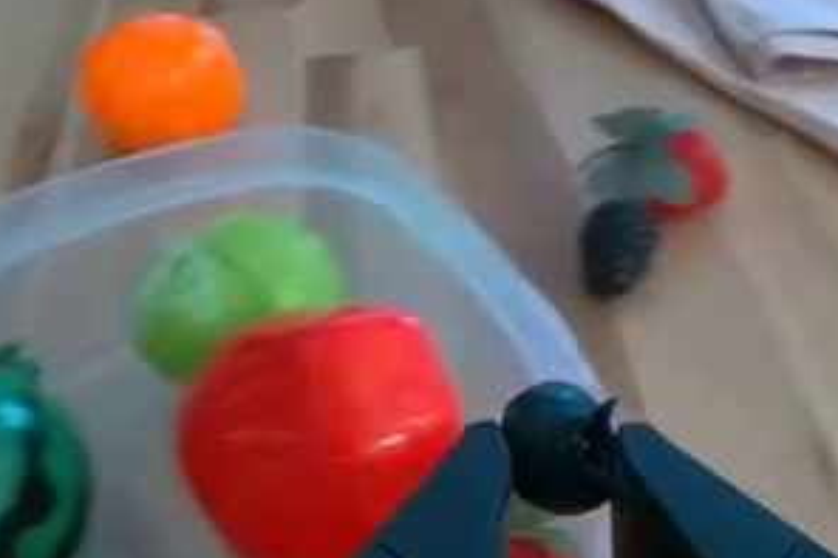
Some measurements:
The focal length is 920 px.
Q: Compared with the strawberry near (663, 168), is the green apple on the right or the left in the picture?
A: left
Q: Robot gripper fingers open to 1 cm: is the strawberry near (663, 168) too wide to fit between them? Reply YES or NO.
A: YES
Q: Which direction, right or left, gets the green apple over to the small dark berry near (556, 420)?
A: right
